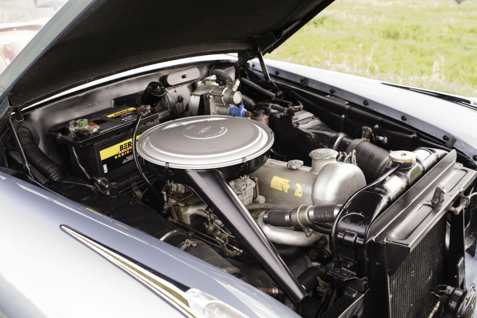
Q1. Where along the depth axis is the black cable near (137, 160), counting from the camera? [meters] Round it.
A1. 1.7 m

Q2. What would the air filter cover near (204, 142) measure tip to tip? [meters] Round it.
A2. 0.3 m

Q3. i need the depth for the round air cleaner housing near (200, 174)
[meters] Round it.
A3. 1.5 m

